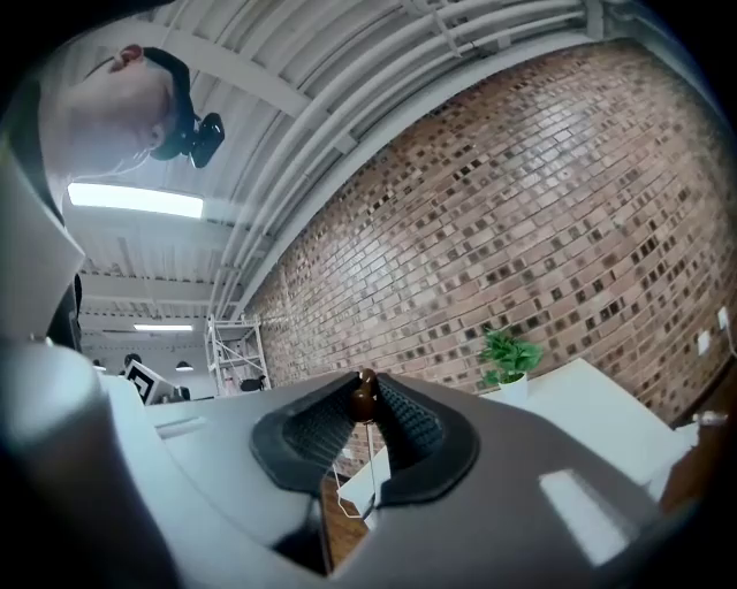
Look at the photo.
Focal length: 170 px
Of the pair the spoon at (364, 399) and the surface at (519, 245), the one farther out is the surface at (519, 245).
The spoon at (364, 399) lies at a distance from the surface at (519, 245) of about 34 inches.
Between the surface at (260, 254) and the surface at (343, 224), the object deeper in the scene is the surface at (260, 254).
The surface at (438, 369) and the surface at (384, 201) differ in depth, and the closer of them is the surface at (438, 369).
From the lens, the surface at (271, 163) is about 41 inches away.
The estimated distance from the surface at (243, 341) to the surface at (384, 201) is 120 inches.
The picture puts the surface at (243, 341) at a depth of 99 inches.
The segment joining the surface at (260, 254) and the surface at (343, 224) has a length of 61 inches.
